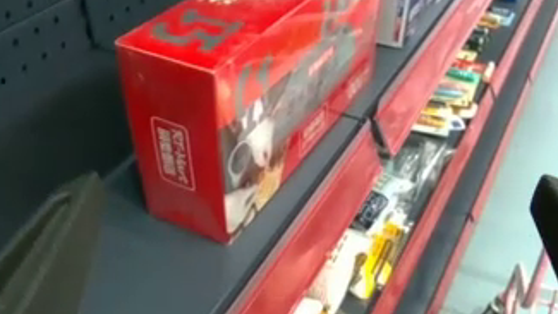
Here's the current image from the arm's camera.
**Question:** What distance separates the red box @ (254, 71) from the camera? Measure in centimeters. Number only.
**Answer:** 31.3

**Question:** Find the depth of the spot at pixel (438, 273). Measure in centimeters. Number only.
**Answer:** 135.6

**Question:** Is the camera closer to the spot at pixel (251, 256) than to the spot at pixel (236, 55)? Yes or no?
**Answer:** no

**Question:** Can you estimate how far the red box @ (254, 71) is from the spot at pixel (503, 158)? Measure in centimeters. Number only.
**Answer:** 175.7

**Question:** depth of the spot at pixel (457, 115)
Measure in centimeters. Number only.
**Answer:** 120.8

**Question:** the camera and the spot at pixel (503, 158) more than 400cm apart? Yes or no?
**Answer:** no

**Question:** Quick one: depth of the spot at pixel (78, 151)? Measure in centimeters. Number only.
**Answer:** 45.7

